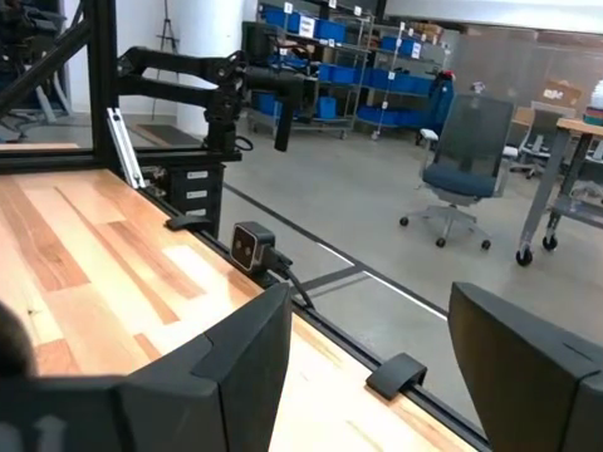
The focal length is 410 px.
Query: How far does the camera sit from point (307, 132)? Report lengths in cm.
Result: 595.5
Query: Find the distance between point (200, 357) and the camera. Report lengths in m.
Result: 0.067
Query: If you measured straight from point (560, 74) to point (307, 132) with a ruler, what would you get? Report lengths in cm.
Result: 328.3
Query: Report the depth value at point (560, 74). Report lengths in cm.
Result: 378.5
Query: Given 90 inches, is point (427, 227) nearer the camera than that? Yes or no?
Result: No
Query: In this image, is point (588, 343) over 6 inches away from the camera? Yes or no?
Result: No
